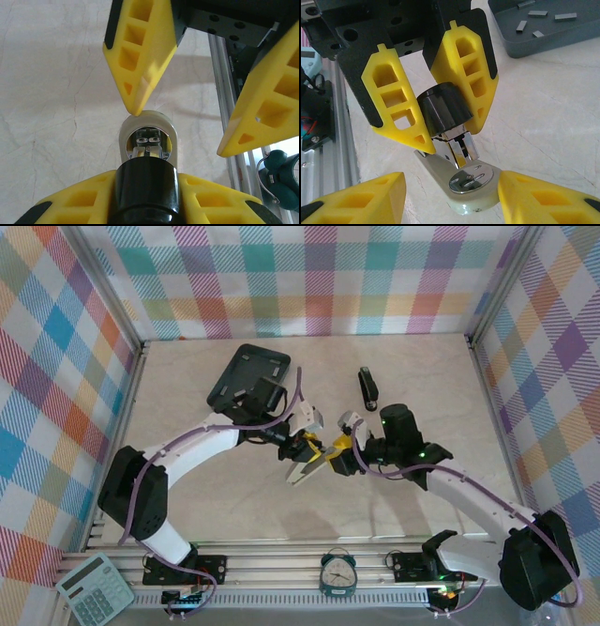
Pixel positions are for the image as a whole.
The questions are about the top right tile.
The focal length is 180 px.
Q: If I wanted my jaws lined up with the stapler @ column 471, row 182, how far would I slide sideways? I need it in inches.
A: right 0.4 inches
